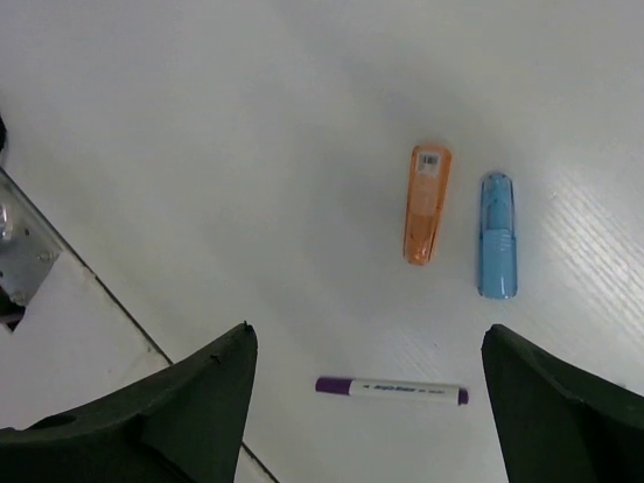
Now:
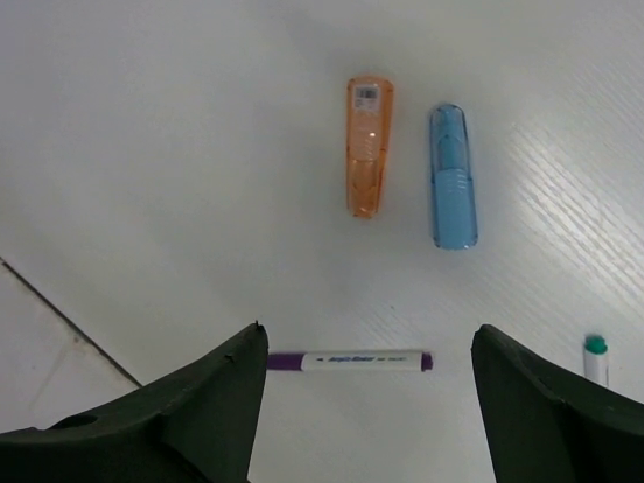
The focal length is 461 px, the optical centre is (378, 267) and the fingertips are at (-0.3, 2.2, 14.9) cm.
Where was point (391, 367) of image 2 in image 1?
[430, 398]
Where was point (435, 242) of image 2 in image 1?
[479, 290]
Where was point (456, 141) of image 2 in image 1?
[504, 205]
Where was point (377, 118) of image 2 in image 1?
[436, 180]
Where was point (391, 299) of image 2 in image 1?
[435, 337]
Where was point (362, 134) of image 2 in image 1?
[421, 193]
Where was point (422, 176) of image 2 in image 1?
[472, 233]
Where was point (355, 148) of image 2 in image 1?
[414, 204]
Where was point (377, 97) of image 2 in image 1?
[437, 163]
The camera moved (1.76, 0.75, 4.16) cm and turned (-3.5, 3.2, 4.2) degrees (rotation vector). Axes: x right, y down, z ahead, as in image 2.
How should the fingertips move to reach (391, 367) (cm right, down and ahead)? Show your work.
Match in image 1: (430, 398)
Lens distortion: small
With the camera's turn undone = (430, 398) rotated by (3.5, -3.2, -4.2) degrees = (412, 364)
Disparity in x = 412 - 391 = 21 px
Pixels from centre = 412 - 378 = 34 px
Depth = (focal length * move right - pixels from centre * move ahead) / disparity = (461 * 1.76 - 34 * 4.16) / 21 = (811.36 - 141.44) / 21 = 669.92 / 21 = 31.9 cm
Right of the camera = (x - centre x) * depth / focal length = (391 - 378) * 31.9 / 461 = 0.9 cm
Down from the camera = (y - centre y) * depth / focal length = (367 - 267) * 31.9 / 461 = 6.9 cm
From the fingertips = (right, down, depth) - fingertips = (0.9, 6.9, 31.9) - (-0.3, 2.2, 14.9) = (1.2, 4.7, 17.0) cm
Between the fingers? no
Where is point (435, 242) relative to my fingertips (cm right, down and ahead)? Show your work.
Match in image 1: (479, 290)
Lens distortion: small
With the camera's turn undone = (479, 290) rotated by (3.5, -3.2, -4.2) degrees = (453, 255)
Disparity in x = 453 - 435 = 18 px
Pixels from centre = 453 - 378 = 75 px
Depth = (focal length * move right - pixels from centre * move ahead) / disparity = (461 * 1.76 - 75 * 4.16) / 18 = (811.36 - 312) / 18 = 499.36 / 18 = 27.7 cm
Right of the camera = (x - centre x) * depth / focal length = (435 - 378) * 27.7 / 461 = 3.4 cm
Down from the camera = (y - centre y) * depth / focal length = (242 - 267) * 27.7 / 461 = -1.5 cm
From the fingertips = (right, down, depth) - fingertips = (3.4, -1.5, 27.7) - (-0.3, 2.2, 14.9) = (3.7, -3.7, 12.8) cm
Between the fingers? no
